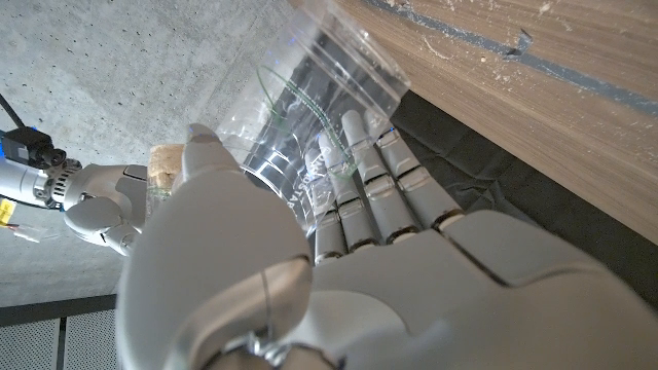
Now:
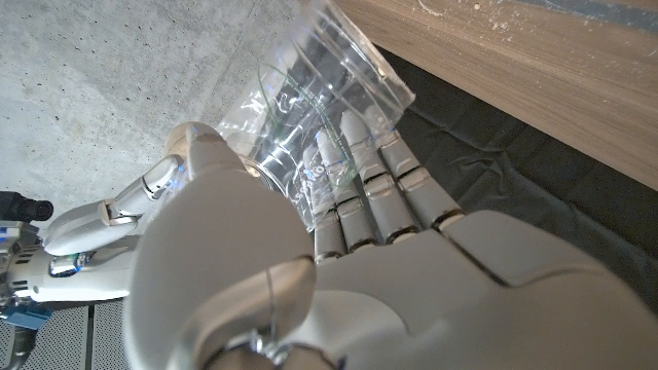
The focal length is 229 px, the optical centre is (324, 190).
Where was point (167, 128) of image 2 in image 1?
[159, 134]
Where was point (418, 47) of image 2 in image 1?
[420, 79]
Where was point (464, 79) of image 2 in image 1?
[461, 112]
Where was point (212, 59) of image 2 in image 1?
[210, 67]
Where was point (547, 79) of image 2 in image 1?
[540, 126]
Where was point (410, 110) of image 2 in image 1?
[409, 134]
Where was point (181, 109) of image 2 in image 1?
[175, 115]
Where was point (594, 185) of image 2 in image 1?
[574, 217]
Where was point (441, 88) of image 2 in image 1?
[438, 116]
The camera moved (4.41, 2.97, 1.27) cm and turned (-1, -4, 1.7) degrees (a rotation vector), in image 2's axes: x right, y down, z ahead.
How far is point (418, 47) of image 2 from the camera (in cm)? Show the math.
Match in image 1: (420, 79)
Lens distortion: small, but non-square pixels can throw off triangulation
Estimated depth ≈ 46.8 cm
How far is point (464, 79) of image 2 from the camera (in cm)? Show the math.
Match in image 1: (461, 112)
Lens distortion: small, but non-square pixels can throw off triangulation
Estimated depth ≈ 44.4 cm
